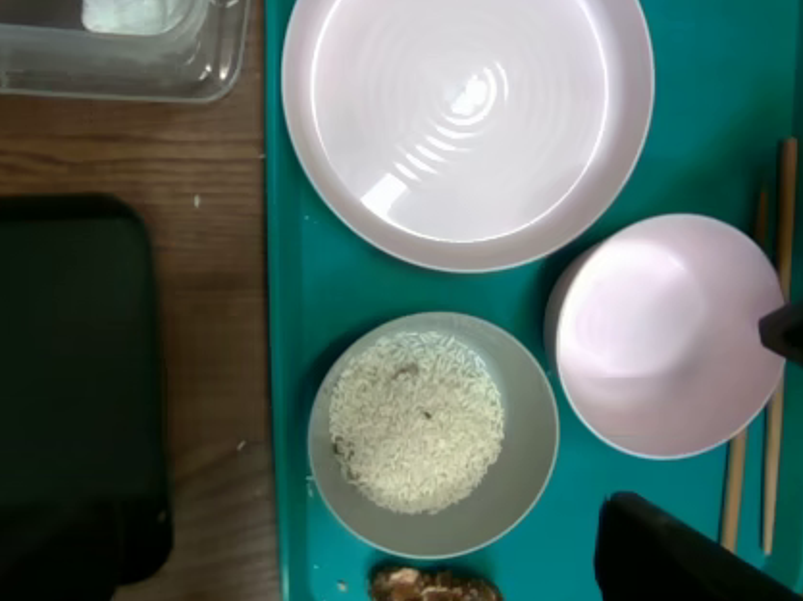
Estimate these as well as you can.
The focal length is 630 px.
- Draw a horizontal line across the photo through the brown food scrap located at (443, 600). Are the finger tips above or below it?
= above
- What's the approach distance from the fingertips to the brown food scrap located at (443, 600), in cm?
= 15.6
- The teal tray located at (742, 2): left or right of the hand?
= right
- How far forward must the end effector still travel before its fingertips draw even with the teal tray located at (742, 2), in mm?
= 301
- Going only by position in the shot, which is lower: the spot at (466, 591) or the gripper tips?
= the spot at (466, 591)
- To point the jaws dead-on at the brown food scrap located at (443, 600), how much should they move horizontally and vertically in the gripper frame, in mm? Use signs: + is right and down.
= [44, 220]
